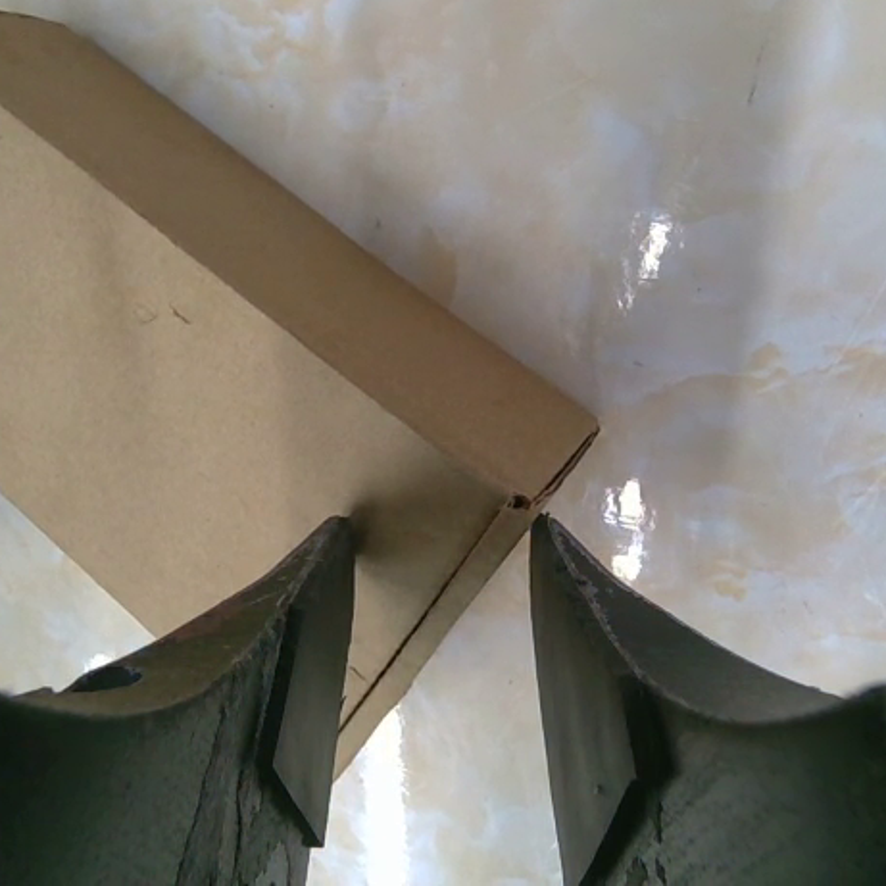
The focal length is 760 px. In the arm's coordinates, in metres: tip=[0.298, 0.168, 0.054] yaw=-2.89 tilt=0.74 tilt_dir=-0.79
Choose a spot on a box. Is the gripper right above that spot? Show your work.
Box: at (175, 366)
Spot straight below the gripper: (444, 533)
Error right in the image: about -0.056 m
Error up in the image: about 0.031 m
Image right, in the arm's axes = (cos(yaw), sin(yaw)) = (cos(-2.89), sin(-2.89)) = (-0.969, -0.249)
Image up, in the arm's axes = (-sin(yaw), cos(yaw)) = (0.249, -0.969)
Move = error right * image right + error up * image up = -0.056 * (-0.969, -0.249) + 0.031 * (0.249, -0.969) = (0.062, -0.016) m
New position = tip + move = (0.298, 0.168) + (0.062, -0.016) = (0.360, 0.152) m
Length of the move = sqrt(0.062^2 + (-0.016)^2) = 0.064 m
Lined up (within 0.02 m)? 0.064 >= 0.02, so no
